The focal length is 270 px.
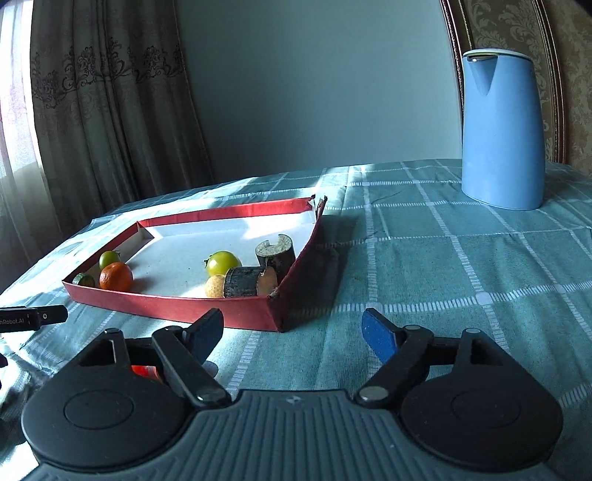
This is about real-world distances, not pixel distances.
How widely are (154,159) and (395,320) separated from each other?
3.976 feet

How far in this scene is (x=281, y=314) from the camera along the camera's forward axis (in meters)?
0.201

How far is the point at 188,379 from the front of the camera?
6.2 centimetres

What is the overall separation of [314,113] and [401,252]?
3.171ft

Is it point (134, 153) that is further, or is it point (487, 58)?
point (134, 153)

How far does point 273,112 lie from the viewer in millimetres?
1125

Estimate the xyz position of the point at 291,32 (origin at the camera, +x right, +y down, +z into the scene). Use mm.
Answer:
(-4, -894, 907)

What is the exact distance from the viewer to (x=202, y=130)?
1.321 metres

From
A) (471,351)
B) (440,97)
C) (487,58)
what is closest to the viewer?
(471,351)

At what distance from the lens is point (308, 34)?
885 millimetres

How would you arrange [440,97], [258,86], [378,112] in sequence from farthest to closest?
[258,86] → [378,112] → [440,97]

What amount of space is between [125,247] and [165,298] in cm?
25.7

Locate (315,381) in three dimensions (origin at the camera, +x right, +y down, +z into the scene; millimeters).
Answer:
(14, 82, 154)

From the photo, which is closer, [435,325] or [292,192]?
[435,325]

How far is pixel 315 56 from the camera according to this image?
0.925m

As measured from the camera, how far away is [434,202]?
1.174 ft

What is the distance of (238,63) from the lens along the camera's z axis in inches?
42.00

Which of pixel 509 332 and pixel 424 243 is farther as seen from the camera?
pixel 424 243

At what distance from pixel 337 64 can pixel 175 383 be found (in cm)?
114.8

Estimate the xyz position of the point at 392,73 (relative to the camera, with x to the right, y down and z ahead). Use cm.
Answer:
(37.0, -64.2, 83.3)

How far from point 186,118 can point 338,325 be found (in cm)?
142.4

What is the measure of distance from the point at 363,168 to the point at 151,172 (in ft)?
3.028

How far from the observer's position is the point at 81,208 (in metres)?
0.883
